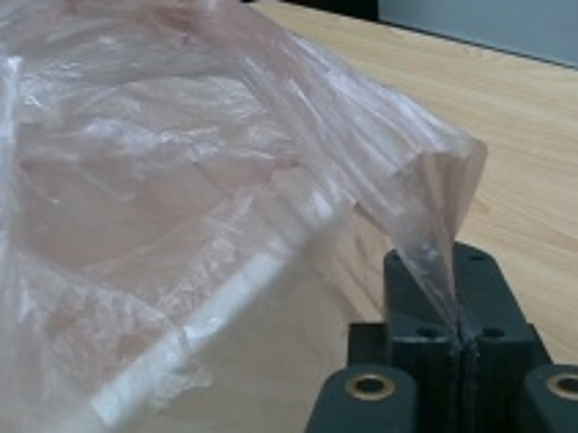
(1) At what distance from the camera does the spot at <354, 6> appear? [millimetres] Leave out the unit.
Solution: 1703
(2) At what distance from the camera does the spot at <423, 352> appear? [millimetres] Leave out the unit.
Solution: 77
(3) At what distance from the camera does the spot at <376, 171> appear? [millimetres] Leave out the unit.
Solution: 110
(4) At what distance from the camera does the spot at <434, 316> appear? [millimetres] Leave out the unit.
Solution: 83
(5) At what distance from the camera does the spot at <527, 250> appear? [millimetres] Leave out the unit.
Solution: 302
